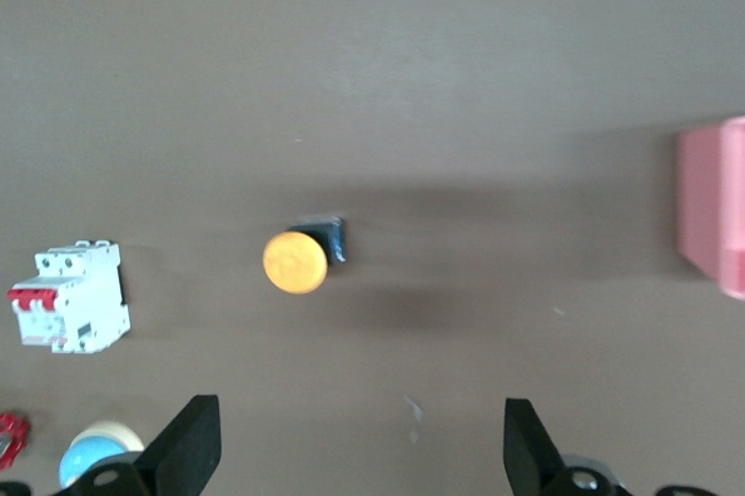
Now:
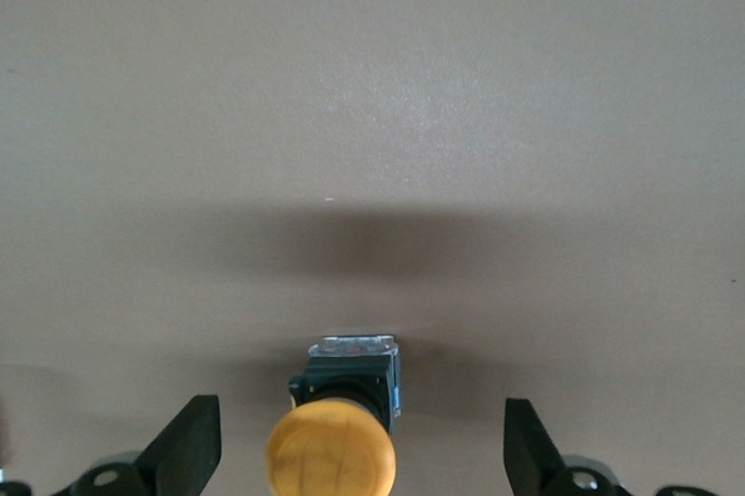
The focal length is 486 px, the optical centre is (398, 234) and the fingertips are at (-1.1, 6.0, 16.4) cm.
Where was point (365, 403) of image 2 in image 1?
[314, 239]
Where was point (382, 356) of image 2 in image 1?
[328, 224]
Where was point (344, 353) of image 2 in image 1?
[309, 223]
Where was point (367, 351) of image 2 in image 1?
[321, 222]
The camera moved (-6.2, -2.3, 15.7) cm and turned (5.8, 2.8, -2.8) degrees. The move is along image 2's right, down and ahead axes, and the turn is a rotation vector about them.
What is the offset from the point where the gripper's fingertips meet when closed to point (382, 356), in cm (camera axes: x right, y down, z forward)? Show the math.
Same point in image 1: (328, 224)
Lens distortion: small
Corrected for the turn = (328, 224) rotated by (-5.8, -2.8, 2.8) degrees = (303, 269)
Shift in y = 269 − 356 = -87 px
Pixels from centre = 269 − 234 = 35 px
Depth = (focal length × move down − pixels from centre × move ahead) / shift = (486 × (-2.3) − 35 × 15.7) / (-87) = (-1117.8 − 549.5) / (-87) = -1667.3 / (-87) = 19.2 cm
Right of the camera = (x − centre x) × depth / focal length = (382 − 398) × 19.2 / 486 = -0.6 cm
Down from the camera = (y − centre y) × depth / focal length = (356 − 234) × 19.2 / 486 = 4.8 cm
From the fingertips = (right, down, depth) − fingertips = (-0.6, 4.8, 19.2) − (-1.1, 6.0, 16.4) = (0.5, -1.2, 2.8) cm
Would closing now pinch that exact spot? no
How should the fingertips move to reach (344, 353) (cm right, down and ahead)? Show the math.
Same point in image 1: (309, 223)
Lens distortion: small
Corrected for the turn = (309, 223) rotated by (-5.8, -2.8, 2.8) degrees = (283, 267)
Shift in y = 267 − 353 = -86 px
Pixels from centre = 267 − 234 = 33 px
Depth = (focal length × move down − pixels from centre × move ahead) / shift = (486 × (-2.3) − 33 × 15.7) / (-86) = (-1117.8 − 518.1) / (-86) = -1635.9 / (-86) = 19.0 cm
Right of the camera = (x − centre x) × depth / focal length = (344 − 398) × 19.0 / 486 = -2.1 cm
Down from the camera = (y − centre y) × depth / focal length = (353 − 234) × 19.0 / 486 = 4.7 cm
From the fingertips = (right, down, depth) − fingertips = (-2.1, 4.7, 19.0) − (-1.1, 6.0, 16.4) = (-1.0, -1.3, 2.6) cm
Would closing now pinch that exact spot? no
